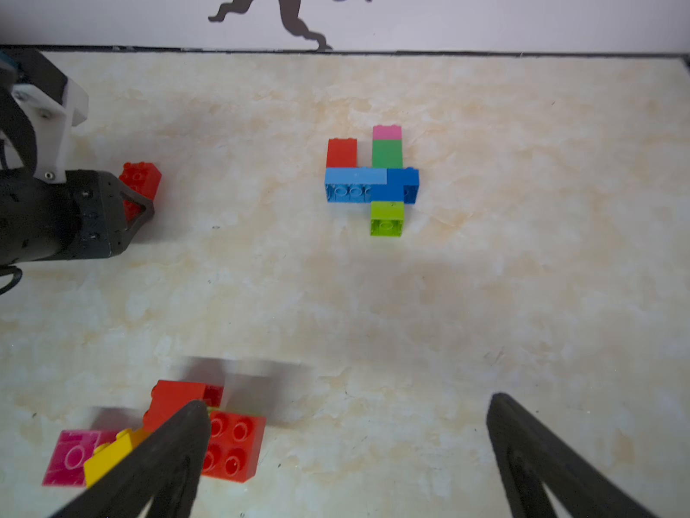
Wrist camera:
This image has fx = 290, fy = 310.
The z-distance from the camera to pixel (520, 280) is 27.2 cm.
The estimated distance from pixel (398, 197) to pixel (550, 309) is 16.6 cm.
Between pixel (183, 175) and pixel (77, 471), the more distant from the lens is pixel (183, 175).
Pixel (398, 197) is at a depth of 28.0 cm.
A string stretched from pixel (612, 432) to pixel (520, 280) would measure 12.1 cm.
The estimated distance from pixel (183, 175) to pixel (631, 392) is 47.9 cm.
